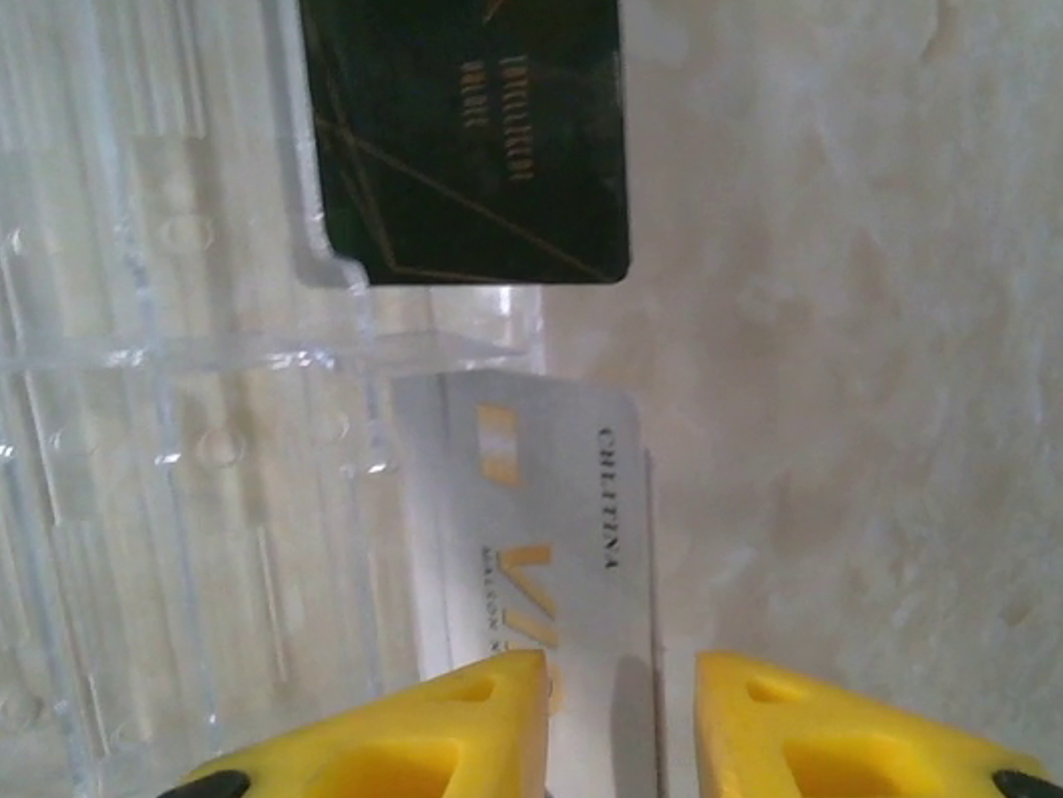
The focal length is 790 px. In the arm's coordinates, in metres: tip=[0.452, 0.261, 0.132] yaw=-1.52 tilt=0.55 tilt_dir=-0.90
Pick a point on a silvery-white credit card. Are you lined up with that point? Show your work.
Silvery-white credit card: at (549, 507)
Going straight down, the gripper lands at: (598, 665)
Error right in the image ≈ -0.004 m
Error up in the image ≈ 0.019 m
Image right, in the arm's axes = (cos(yaw), sin(yaw)) = (cos(-1.52), sin(-1.52)) = (0.051, -0.999)
Image up, in the arm's axes = (-sin(yaw), cos(yaw)) = (0.999, 0.051)
Move = error right · image right + error up · image up = -0.004 · (0.051, -0.999) + 0.019 · (0.999, 0.051) = (0.019, 0.005) m
Target = tip + move = (0.452, 0.261) + (0.019, 0.005) = (0.471, 0.266) m
Length of the move = √(0.019² + 0.005²) = 0.01965 m
Lined up (within 0.02 m)? 0.01965 < 0.02, so yes
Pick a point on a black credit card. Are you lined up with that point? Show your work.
Black credit card: at (469, 83)
Going straight down, the gripper lands at: (598, 665)
Error right in the image ≈ -0.010 m
Error up in the image ≈ 0.072 m
Image right, in the arm's axes = (cos(yaw), sin(yaw)) = (cos(-1.52), sin(-1.52)) = (0.051, -0.999)
Image up, in the arm's axes = (-sin(yaw), cos(yaw)) = (0.999, 0.051)
Move = error right · image right + error up · image up = -0.010 · (0.051, -0.999) + 0.072 · (0.999, 0.051) = (0.071, 0.014) m
Target = tip + move = (0.452, 0.261) + (0.071, 0.014) = (0.523, 0.275) m
Length of the move = √(0.071² + 0.014²) = 0.072 m
Lined up (within 0.02 m)? 0.072 ≥ 0.02, so no
